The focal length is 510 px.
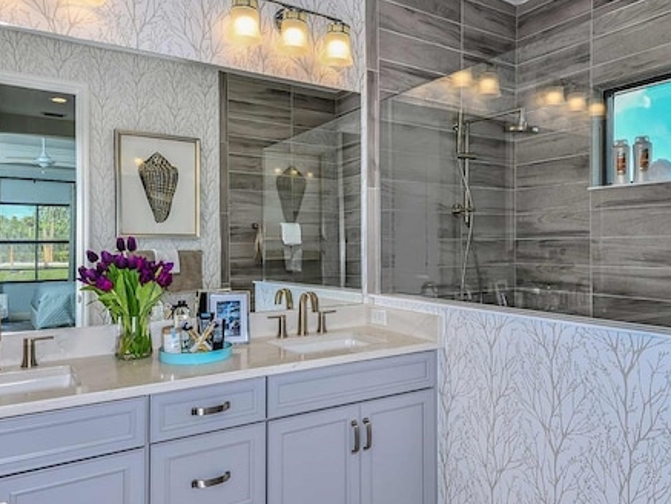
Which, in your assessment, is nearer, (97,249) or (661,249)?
(661,249)

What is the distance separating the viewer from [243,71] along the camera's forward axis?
90.2 inches

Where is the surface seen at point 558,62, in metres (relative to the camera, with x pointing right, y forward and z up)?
(0.93, 2.09, 0.79)

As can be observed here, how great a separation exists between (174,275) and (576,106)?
69.0 inches

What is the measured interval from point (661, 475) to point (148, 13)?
237cm

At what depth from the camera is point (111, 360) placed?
6.17 ft

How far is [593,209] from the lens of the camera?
6.42 ft

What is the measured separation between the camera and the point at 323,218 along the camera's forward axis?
8.36ft

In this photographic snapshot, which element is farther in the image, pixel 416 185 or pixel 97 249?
pixel 416 185

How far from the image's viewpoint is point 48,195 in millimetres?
1882

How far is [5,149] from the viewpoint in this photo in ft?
6.00

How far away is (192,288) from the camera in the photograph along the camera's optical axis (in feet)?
7.07

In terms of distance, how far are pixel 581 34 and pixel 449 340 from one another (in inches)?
55.3

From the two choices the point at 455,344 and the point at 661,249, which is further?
the point at 455,344

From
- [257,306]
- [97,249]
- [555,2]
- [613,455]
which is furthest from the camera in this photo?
[555,2]

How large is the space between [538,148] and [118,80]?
1.75 metres

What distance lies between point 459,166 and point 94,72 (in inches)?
64.6

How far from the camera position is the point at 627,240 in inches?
68.1

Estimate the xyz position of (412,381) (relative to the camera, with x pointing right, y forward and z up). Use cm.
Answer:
(32, 208, -53)

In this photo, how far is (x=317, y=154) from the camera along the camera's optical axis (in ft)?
8.33

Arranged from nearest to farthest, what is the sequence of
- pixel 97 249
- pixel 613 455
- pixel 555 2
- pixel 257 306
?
pixel 613 455 → pixel 97 249 → pixel 257 306 → pixel 555 2

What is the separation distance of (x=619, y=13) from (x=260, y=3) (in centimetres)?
152

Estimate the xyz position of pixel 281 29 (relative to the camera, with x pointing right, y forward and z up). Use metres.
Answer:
(-0.24, 2.36, 1.01)
